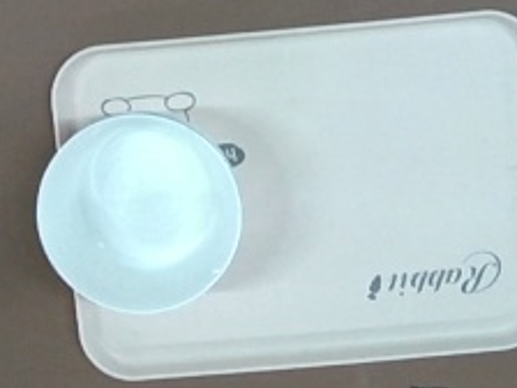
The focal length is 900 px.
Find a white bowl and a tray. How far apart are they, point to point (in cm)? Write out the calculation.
White bowl: at (137, 197), depth ≈ 56.1 cm
Tray: at (384, 142), depth ≈ 56.7 cm
Difference in the image plane ≈ 16.0 cm
Depth difference = 56.7 - 56.1 = 0.6 cm
Total distance = √(difference in the image plane² + depth difference²) = √(16.0² + 0.6²) = 16.0 cm
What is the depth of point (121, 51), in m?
0.564
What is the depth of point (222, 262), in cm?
52.0
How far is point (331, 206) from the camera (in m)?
0.573
